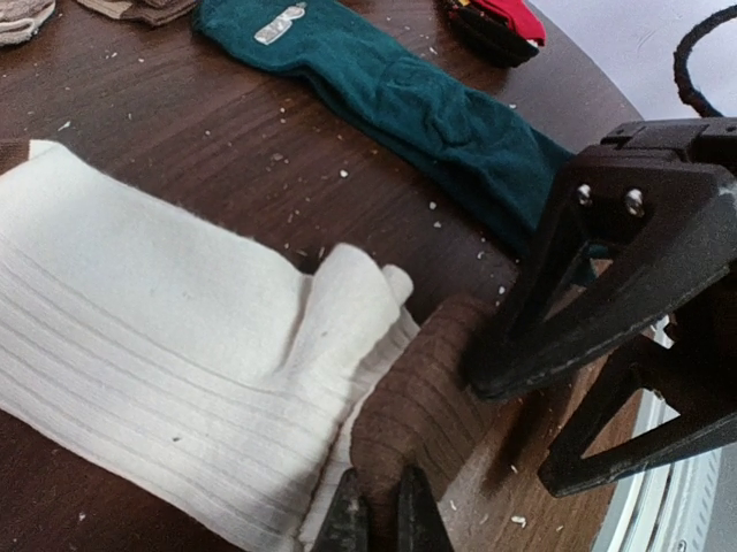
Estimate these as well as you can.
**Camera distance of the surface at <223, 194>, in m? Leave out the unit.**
0.125

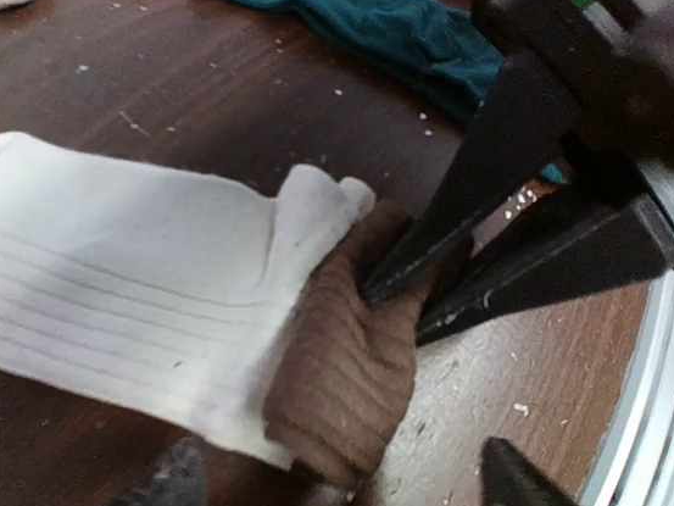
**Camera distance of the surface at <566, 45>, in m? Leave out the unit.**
0.069

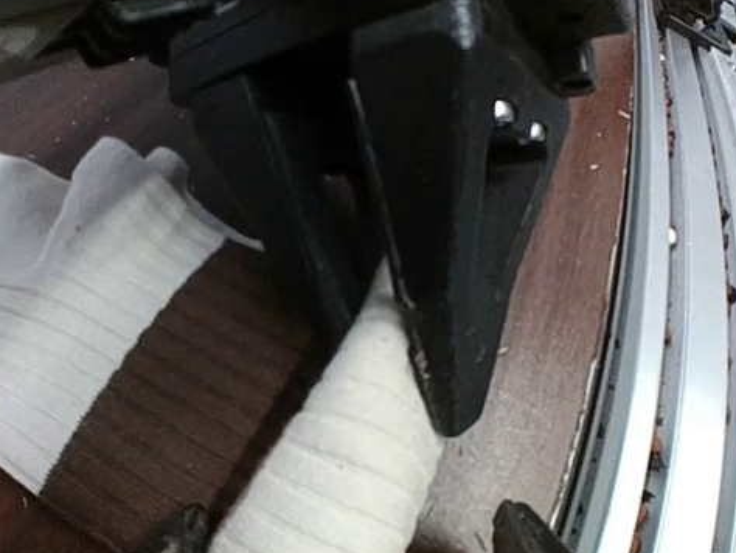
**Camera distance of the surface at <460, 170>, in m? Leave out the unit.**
0.076

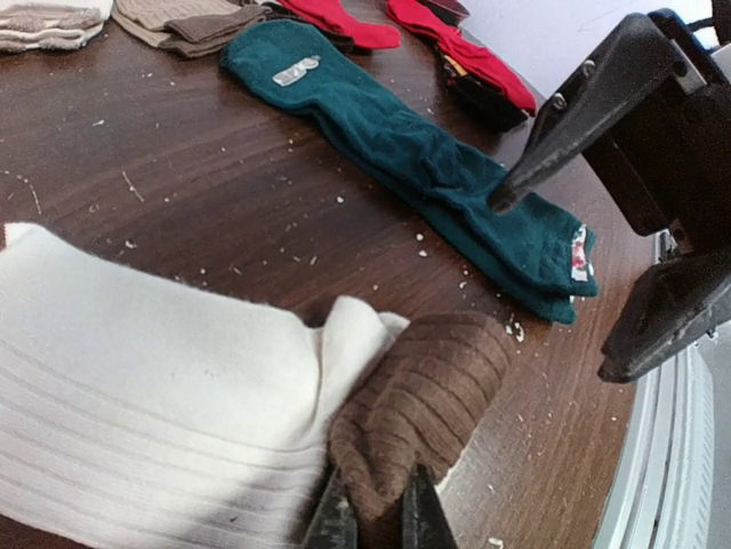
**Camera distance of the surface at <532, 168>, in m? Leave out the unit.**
0.088

